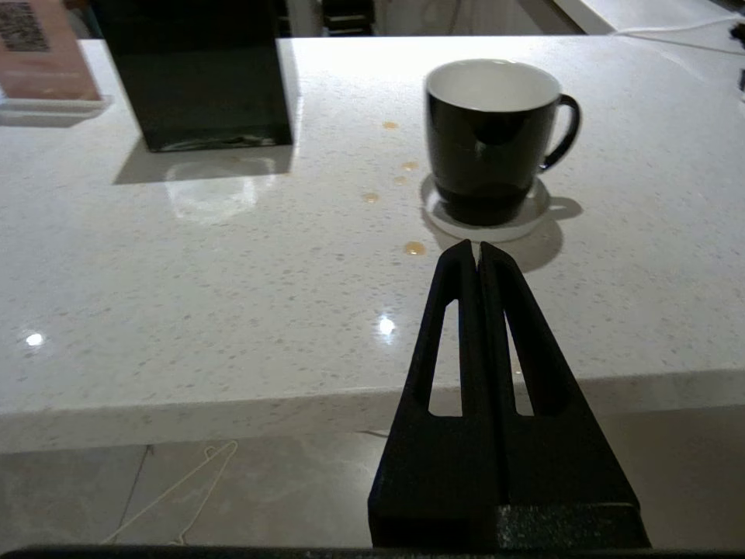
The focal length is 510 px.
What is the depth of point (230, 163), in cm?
45.8
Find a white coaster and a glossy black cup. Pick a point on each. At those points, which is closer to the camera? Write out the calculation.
White coaster: pixel (512, 230), depth ~ 37.1 cm
Glossy black cup: pixel (478, 117), depth ~ 31.4 cm
Comparison: 31.4 < 37.1
Closer to the camera: glossy black cup
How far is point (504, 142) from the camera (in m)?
0.325
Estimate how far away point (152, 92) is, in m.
0.431
